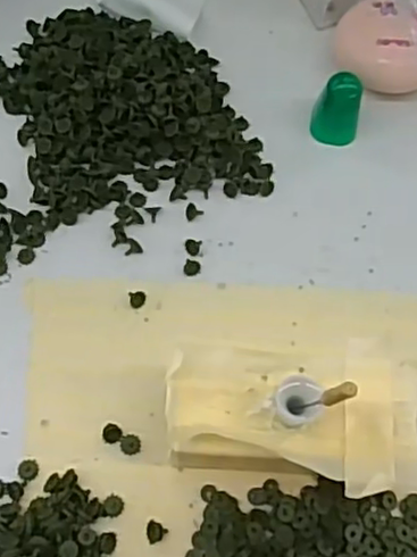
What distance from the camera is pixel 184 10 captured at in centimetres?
33.2

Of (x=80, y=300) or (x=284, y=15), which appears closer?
(x=80, y=300)

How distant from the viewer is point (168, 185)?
300mm

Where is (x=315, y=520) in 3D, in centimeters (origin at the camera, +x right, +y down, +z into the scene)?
(3.6, 8.2, 24.6)

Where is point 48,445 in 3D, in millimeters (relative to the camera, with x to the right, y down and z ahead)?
(-58, 60, 258)

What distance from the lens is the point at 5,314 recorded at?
27.7cm

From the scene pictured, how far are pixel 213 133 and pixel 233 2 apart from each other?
8.7 cm

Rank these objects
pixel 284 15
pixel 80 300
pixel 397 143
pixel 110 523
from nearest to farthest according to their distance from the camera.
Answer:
pixel 110 523
pixel 80 300
pixel 397 143
pixel 284 15

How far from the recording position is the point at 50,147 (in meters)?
0.299

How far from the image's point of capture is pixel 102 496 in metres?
0.251

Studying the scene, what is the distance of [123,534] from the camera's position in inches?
9.72

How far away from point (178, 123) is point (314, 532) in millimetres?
166

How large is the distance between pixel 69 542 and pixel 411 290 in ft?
0.524

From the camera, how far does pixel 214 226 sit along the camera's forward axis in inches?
11.57

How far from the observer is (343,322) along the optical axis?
0.279 metres

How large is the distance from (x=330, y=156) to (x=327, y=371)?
0.109 metres

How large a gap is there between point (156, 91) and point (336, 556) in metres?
0.190

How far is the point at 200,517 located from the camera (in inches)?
9.83

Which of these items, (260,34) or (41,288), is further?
(260,34)

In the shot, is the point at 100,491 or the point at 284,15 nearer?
the point at 100,491

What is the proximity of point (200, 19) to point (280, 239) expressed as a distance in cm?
11.9

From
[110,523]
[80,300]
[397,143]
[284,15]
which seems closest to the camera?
[110,523]

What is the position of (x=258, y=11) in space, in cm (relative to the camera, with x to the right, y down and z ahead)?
(2.4, -13.0, 34.0)
